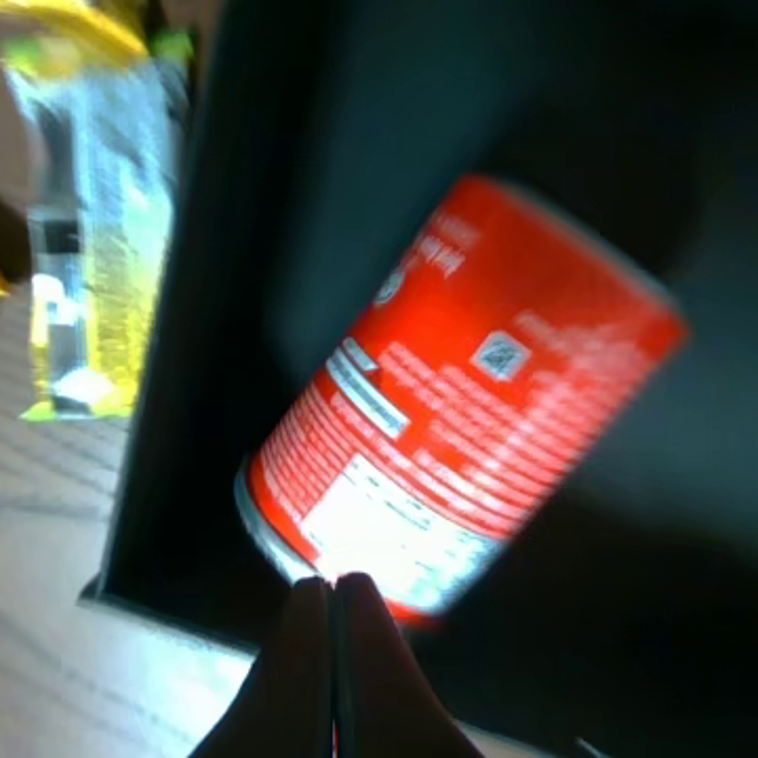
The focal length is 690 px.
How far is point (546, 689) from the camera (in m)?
0.19
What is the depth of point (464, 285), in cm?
14.9
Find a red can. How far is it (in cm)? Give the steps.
Location: (468, 411)
Edge pixels: (346, 338), (552, 488)
Apparent size = √((552 - 346)² + (488 - 338)²) = 255 px
Physical size ≈ 6.0 cm
Distance from the camera = focal length · physical size / apparent size = 690 · 6.0 / 255 = 16.2 cm
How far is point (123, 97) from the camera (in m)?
0.21
